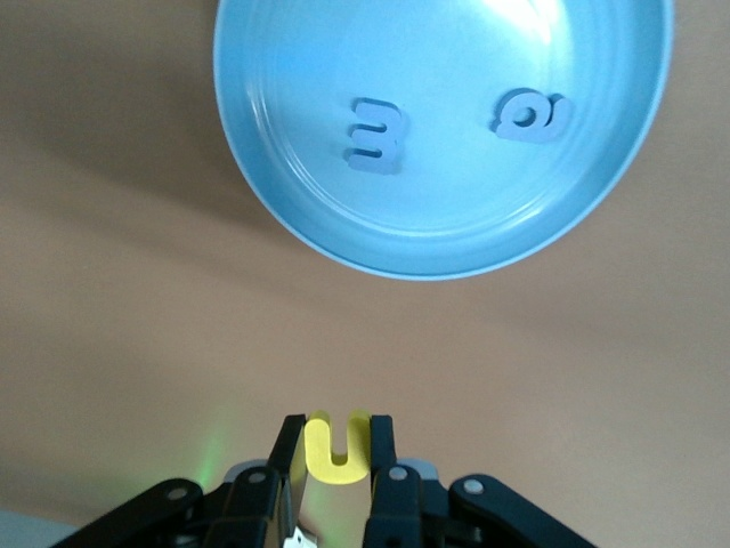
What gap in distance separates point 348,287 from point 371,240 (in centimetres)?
5.4

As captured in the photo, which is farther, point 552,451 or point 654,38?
point 552,451

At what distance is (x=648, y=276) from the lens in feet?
0.904

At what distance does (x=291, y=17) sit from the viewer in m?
0.194

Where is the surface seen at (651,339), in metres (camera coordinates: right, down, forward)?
(0.200, 0.045, 0.308)

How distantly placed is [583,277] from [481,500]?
215 millimetres

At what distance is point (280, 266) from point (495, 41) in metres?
0.181

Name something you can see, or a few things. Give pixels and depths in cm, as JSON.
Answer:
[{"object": "blue plate", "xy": [444, 246], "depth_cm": 25.8}]

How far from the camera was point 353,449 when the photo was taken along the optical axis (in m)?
0.149

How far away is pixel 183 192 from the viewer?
26.6cm

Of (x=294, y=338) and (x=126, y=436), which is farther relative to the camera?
(x=126, y=436)

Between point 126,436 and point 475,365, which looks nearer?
point 475,365

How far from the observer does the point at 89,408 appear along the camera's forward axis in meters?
0.425

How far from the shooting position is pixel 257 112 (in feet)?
0.715

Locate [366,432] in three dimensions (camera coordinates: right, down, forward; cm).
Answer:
(0.0, 5.3, 14.9)

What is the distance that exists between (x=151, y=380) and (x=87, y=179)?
0.196m

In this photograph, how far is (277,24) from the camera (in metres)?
0.195

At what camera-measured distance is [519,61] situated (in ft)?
0.659
